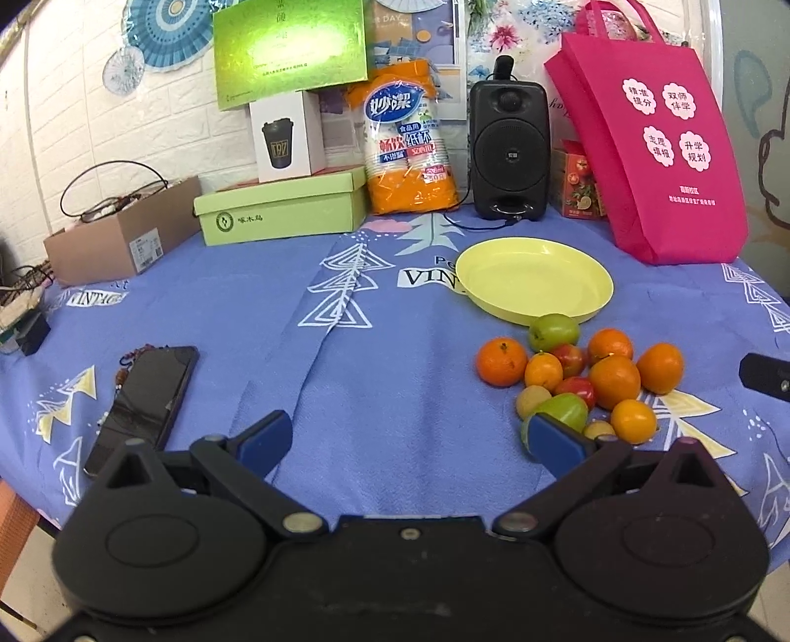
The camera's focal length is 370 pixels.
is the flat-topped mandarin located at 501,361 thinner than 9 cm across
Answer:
yep
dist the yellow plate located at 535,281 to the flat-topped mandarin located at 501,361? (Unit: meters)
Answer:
Straight line: 0.175 m.
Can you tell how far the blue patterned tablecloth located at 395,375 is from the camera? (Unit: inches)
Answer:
11.5 in, roughly.
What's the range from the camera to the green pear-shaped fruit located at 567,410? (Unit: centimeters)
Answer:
20.8 cm or so.
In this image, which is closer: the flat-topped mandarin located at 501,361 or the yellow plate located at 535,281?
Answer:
Going with the flat-topped mandarin.
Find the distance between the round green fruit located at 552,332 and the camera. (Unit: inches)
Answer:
It's about 11.6 in away.
